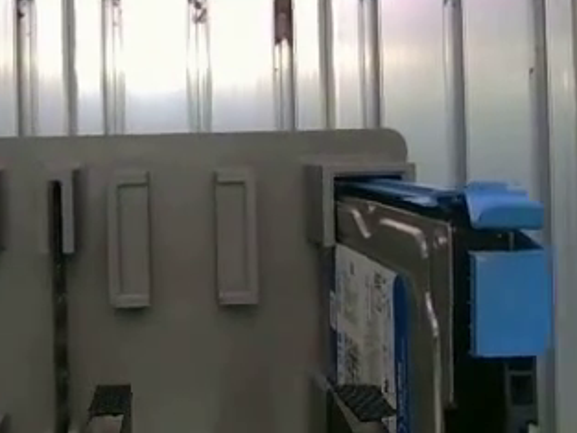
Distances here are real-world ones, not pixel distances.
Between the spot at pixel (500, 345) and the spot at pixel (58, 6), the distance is 0.239 m.
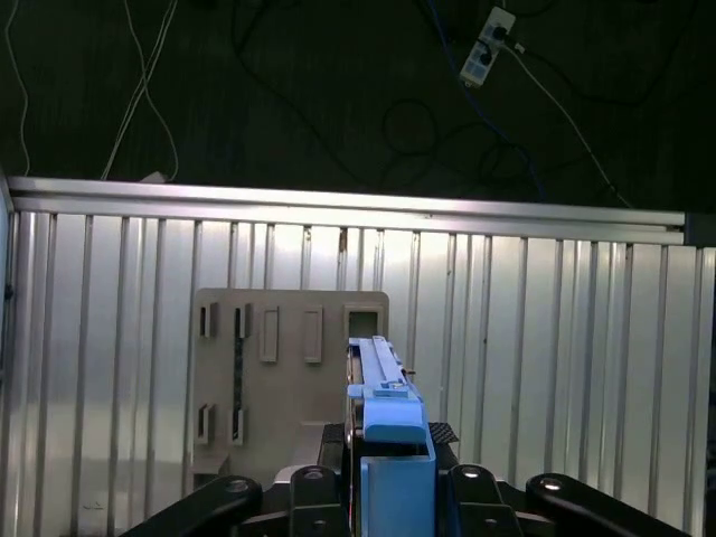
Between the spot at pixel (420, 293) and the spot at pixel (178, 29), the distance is 1.274 m.
